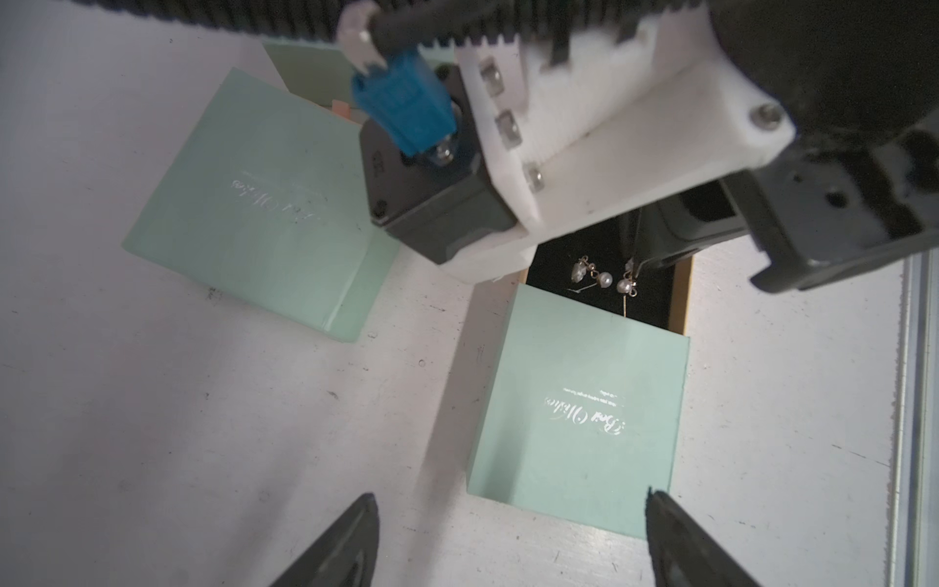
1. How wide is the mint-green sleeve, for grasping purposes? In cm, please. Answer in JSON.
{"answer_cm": 9.4}
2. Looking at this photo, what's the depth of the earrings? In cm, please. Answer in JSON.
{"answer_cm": 19.0}
